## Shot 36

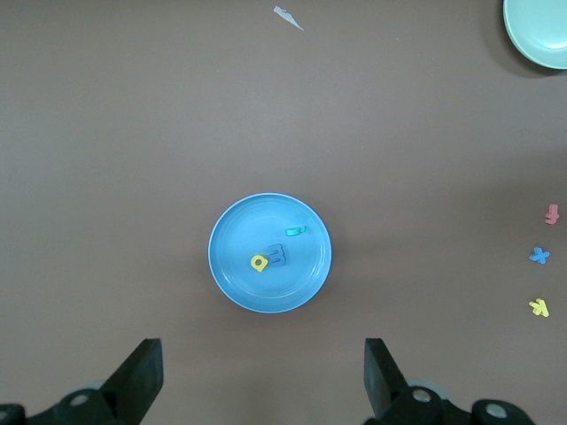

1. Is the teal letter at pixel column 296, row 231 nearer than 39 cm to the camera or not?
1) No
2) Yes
1
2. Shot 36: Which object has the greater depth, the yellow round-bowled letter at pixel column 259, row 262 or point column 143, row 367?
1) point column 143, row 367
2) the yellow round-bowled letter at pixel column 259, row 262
2
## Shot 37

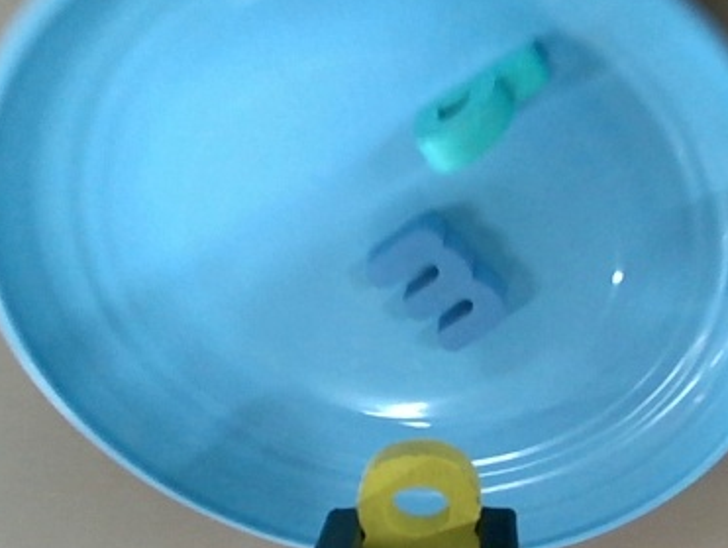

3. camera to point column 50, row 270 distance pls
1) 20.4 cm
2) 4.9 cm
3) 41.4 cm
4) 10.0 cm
1
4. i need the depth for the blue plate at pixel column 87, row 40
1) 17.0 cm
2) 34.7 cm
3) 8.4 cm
1
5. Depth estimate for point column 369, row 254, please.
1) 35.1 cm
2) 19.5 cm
2
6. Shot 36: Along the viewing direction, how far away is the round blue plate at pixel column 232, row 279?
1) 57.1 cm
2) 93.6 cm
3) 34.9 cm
1
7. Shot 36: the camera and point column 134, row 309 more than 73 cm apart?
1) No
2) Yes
1
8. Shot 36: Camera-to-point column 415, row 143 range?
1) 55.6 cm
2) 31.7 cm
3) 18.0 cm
1
